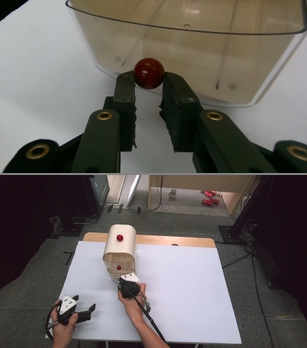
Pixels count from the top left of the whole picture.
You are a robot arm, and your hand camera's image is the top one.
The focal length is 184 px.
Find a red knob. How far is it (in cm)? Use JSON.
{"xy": [148, 73], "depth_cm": 10.2}
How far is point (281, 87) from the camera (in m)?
0.14
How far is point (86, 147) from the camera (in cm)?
5.3
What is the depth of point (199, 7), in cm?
22.6
